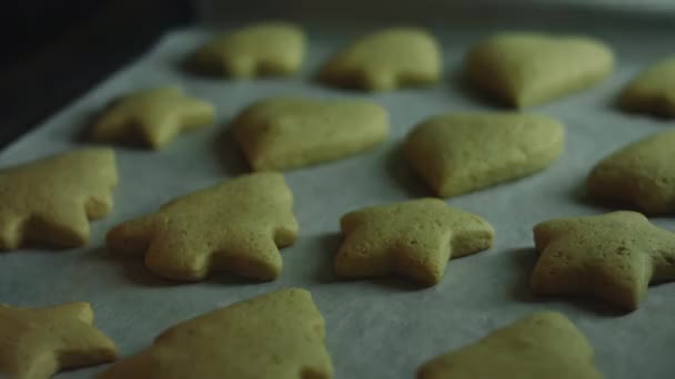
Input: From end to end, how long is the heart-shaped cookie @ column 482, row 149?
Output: 6.2 cm
